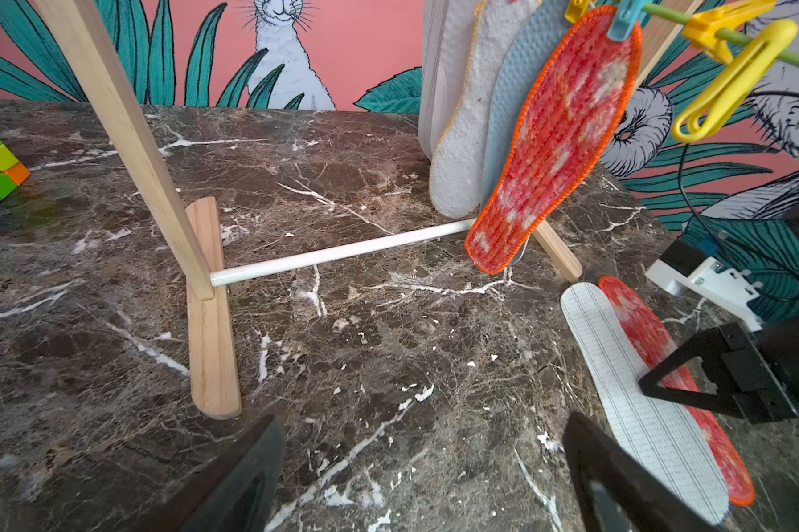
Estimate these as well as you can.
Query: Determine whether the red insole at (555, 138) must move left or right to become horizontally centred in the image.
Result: Left.
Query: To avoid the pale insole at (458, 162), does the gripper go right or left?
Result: Left.
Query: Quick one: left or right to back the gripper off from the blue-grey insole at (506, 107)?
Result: Left.
